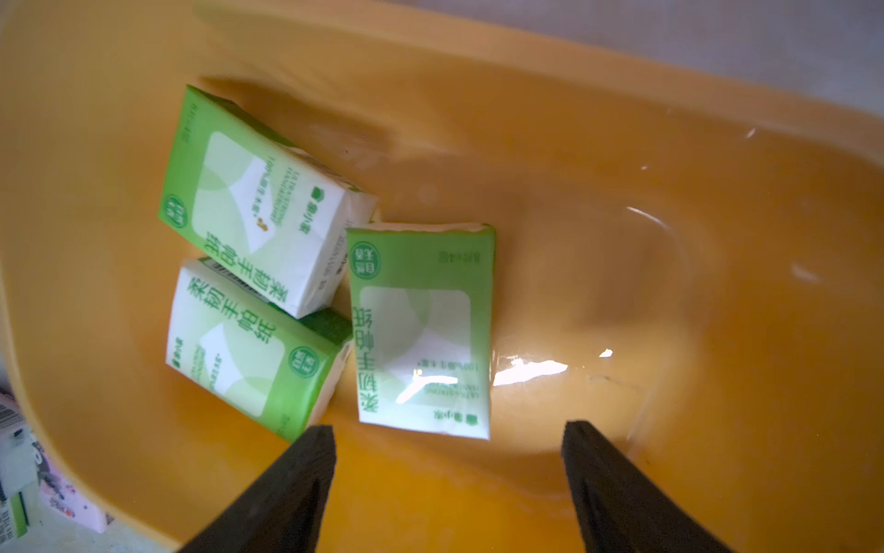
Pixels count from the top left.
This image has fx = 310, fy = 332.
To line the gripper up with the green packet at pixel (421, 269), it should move 1 centimetre left and 4 centimetres up.
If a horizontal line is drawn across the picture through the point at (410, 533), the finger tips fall above it.
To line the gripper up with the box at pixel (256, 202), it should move 7 centimetres left and 6 centimetres up.
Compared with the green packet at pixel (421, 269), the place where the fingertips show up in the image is lower.
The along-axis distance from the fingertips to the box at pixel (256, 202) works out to 5 centimetres.
